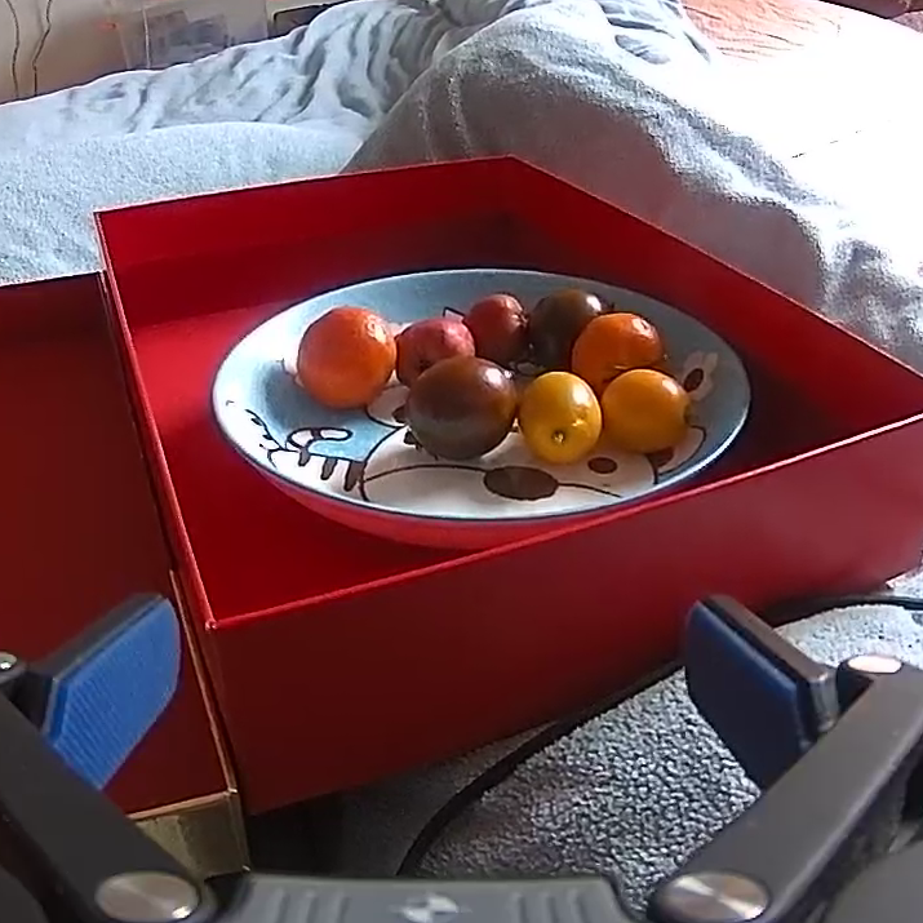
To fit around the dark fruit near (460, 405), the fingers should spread 4 centimeters.
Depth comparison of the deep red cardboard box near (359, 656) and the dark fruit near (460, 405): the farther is the dark fruit.
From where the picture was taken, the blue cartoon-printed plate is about 38 centimeters away.
